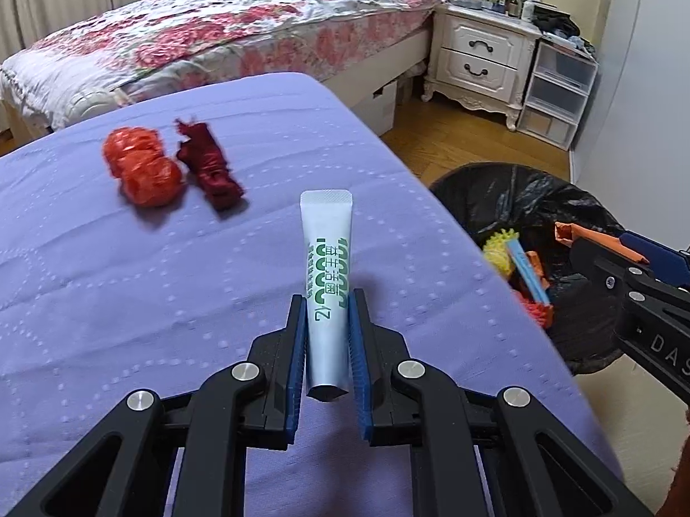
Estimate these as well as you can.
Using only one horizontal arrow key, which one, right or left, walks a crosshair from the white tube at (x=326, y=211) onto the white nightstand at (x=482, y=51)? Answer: right
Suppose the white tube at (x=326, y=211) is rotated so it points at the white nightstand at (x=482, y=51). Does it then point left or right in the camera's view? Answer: right
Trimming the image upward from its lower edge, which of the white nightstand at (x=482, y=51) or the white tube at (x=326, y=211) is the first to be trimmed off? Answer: the white tube
